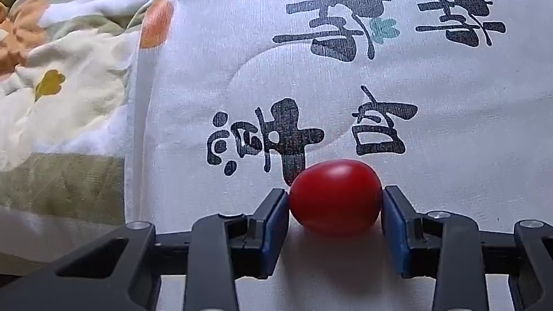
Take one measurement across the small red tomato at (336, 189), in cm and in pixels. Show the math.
True size ≈ 2.7 cm
Edge pixels: (330, 236), (340, 159)
Apparent size = √((340 - 330)² + (236 - 159)²) = 78 px
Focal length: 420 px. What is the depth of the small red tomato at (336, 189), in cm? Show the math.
Distance = focal length × true size / apparent size = 420 × 2.7 / 78 = 14.5 cm
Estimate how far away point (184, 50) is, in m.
0.231
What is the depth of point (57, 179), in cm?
39.2
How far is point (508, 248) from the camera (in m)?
0.093
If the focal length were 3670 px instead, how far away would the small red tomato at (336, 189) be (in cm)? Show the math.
Distance = focal length × true size / apparent size = 3670 × 2.7 / 78 = 127.0 cm
